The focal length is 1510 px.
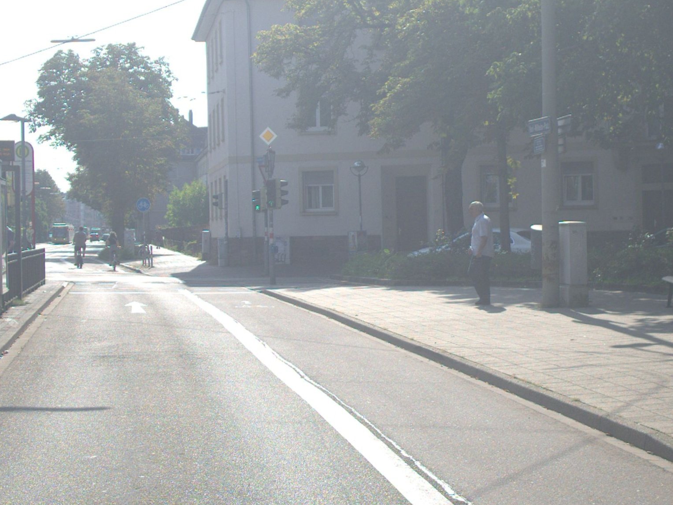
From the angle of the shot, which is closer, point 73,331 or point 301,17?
point 73,331

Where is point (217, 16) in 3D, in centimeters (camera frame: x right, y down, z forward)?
(-494, -970, 6254)

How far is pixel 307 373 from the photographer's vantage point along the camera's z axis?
15.9 meters

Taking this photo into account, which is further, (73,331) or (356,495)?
(73,331)

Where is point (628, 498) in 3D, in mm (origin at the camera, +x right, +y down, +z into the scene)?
(1703, 1422, 8812)

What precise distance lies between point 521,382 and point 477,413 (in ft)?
5.44

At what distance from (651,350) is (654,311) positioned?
19.0ft

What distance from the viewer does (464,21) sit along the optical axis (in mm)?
36206

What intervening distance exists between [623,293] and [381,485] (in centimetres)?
1796

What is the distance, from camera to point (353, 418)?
39.8 ft

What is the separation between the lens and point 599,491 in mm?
9099

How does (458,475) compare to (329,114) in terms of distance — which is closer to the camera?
(458,475)

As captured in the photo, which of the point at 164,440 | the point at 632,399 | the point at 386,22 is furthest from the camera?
the point at 386,22

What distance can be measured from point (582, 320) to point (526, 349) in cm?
400

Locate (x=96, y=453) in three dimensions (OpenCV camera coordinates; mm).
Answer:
(-1644, 1366, 10336)

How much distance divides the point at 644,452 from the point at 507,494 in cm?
198

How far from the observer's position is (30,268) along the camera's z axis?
2978cm

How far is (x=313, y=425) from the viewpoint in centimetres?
1176

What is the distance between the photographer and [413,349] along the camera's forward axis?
62.8 feet

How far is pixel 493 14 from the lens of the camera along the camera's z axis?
31992 mm

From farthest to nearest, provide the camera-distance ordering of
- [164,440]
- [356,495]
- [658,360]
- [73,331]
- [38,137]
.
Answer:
[38,137] → [73,331] → [658,360] → [164,440] → [356,495]

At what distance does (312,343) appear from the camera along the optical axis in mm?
19638

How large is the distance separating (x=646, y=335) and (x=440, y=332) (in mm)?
3191
